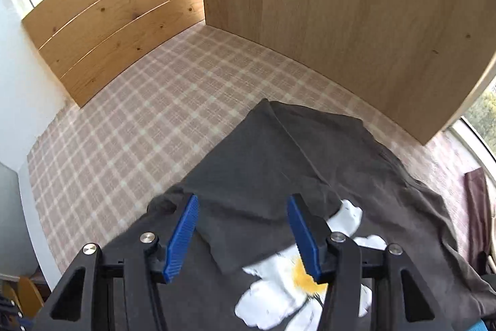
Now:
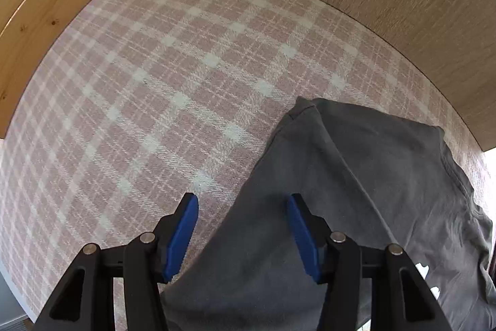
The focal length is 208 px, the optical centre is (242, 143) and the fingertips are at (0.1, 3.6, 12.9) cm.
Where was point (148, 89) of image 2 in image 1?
[197, 93]
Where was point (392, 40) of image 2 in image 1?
[330, 75]
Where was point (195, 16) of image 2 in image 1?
[224, 64]
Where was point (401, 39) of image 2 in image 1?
[335, 73]
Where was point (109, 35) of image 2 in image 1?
[177, 66]
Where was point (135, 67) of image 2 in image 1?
[191, 83]
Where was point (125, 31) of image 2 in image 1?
[186, 65]
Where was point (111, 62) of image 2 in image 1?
[178, 79]
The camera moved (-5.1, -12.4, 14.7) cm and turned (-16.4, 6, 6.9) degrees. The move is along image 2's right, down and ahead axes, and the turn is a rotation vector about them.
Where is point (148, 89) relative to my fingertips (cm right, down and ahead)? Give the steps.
In image 1: (197, 93)
Lens distortion: large, but it has little effect on this depth
Without the rotation = (197, 93) rotated by (16.4, -6, -6.9) degrees = (156, 29)
Parallax in y = 29 - 89 = -60 px
Pixels from centre = 29 - 143 = -114 px
Depth = (focal length * move down - pixels from centre * move ahead) / parallax = (208 * (-12.4) - (-114) * 14.7) / (-60) = (-2579.2 - (-1675.8)) / (-60) = -903.4 / (-60) = 15.1 cm
Right of the camera ~ -7.5 cm
Down from the camera ~ -4.3 cm
From the fingertips = (right, down, depth) - fingertips = (-7.5, -4.3, 15.1) - (0.1, 3.6, 12.9) = (-7.6, -7.9, 2.2) cm
Between the fingers? no
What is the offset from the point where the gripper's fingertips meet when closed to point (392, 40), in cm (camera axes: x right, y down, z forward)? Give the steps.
In image 1: (330, 75)
Lens distortion: too large to triangulate
Depth ~ 15.0 cm
Right of the camera ~ 15.4 cm
Down from the camera ~ -10.5 cm
From the fingertips = (right, down, depth) - fingertips = (15.4, -10.5, 15.0) - (0.1, 3.6, 12.9) = (15.3, -14.1, 2.1) cm
Between the fingers? no
